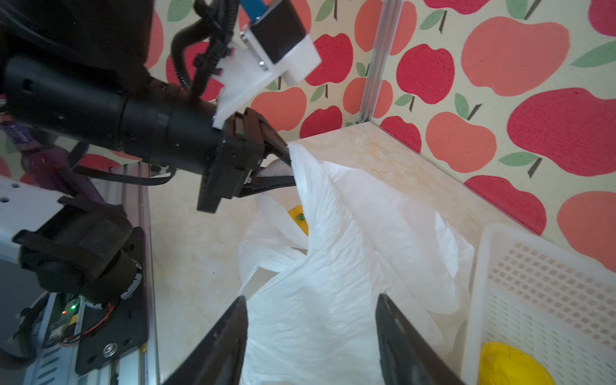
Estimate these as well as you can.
Input: How far back from the lens is the spot at pixel column 461, row 95 (meters)? Format: JSON
Output: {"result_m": 0.57}
Input: The spot at pixel column 115, row 251 closer than the spot at pixel column 120, row 73? Format: JSON
Output: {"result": false}
Input: I'd like the distance from the camera to the spot at pixel column 215, row 318. Measure in meters. Format: JSON
Output: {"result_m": 0.32}
Input: Is the spot at pixel column 393, row 289 nearer to the camera than the spot at pixel column 527, row 111, or the other way round? Format: JSON
Output: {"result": "spot at pixel column 393, row 289"}
Input: From the camera, how far is the spot at pixel column 61, row 281 (meters)? Format: JSON
Output: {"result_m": 0.23}
Input: I need the actual distance from the spot at pixel column 393, row 289 to the spot at pixel column 527, row 111, not the on-screen one. Measure in meters. Format: JSON
Output: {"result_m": 0.53}
